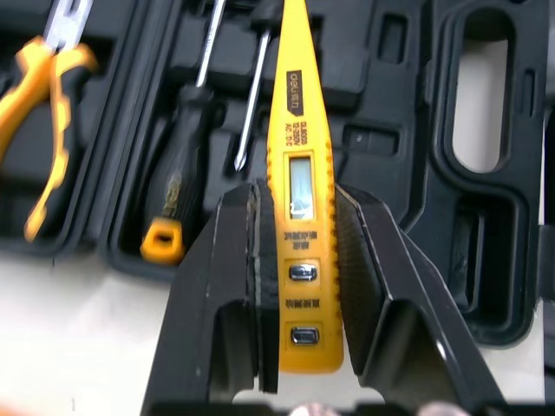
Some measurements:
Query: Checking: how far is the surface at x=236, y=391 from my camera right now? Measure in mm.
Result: 64 millimetres
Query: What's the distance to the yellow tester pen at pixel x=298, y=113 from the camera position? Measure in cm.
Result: 9.6 centimetres
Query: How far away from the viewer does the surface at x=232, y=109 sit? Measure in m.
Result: 0.182 metres
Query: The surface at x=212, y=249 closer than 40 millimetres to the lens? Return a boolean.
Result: False
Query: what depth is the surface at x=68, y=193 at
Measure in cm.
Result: 15.5 centimetres
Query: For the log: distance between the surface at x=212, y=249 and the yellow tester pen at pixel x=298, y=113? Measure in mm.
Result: 50 millimetres
